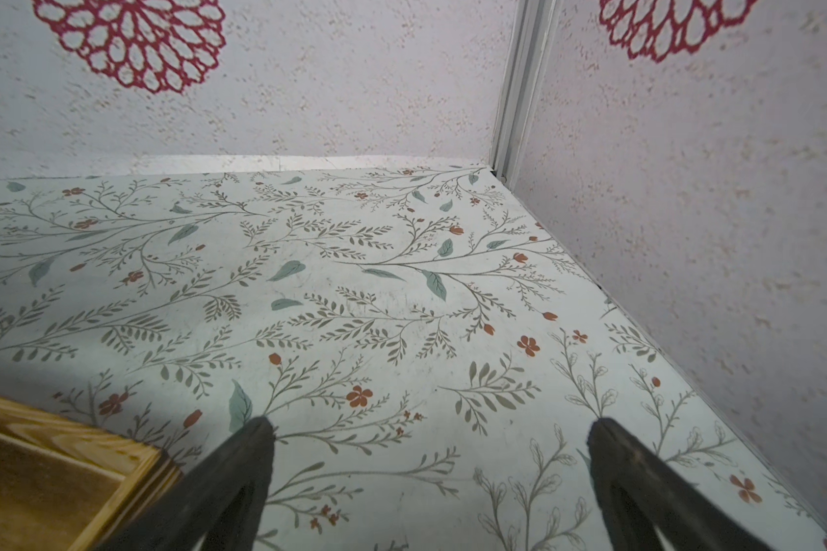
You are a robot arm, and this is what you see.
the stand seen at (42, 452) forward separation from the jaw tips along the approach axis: 4 cm.
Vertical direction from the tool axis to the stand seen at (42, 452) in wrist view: Down.
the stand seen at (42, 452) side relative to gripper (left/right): Left.
